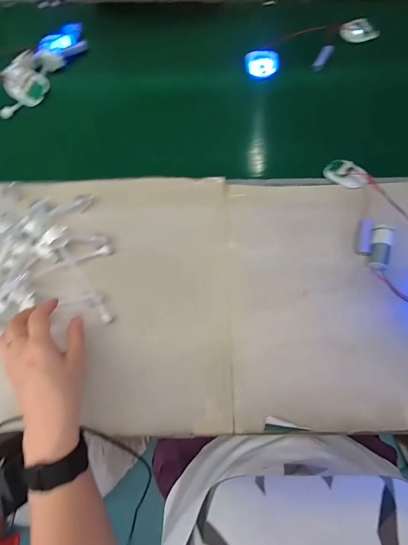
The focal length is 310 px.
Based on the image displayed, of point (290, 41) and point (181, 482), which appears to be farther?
point (290, 41)

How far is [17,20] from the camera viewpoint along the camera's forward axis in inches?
30.06

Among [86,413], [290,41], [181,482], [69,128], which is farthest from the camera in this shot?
[69,128]

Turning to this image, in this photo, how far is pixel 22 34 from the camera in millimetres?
782

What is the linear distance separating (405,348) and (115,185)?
455mm

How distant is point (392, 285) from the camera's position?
41.4cm

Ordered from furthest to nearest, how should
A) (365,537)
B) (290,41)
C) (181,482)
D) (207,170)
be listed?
(207,170) > (290,41) > (181,482) > (365,537)

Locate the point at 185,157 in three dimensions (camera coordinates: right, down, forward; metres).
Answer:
(-0.046, -0.284, 0.764)

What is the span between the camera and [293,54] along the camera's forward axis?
628mm

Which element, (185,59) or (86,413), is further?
(185,59)

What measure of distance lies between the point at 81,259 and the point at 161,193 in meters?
0.151

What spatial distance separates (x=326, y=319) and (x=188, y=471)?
292 millimetres

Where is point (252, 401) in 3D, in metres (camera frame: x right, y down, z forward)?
(0.061, 0.163, 0.393)

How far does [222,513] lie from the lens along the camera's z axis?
0.691 feet

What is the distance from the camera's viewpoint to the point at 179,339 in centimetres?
44.0

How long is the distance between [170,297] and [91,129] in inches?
18.89

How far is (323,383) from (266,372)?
7.2cm

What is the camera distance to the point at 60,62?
54.5 cm

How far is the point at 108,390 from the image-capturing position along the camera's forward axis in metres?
0.390

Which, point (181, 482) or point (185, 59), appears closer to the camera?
point (181, 482)

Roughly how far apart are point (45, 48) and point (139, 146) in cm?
25.1

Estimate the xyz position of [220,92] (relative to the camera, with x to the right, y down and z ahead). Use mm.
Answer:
(37, -408, 706)

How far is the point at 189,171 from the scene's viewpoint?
775 mm
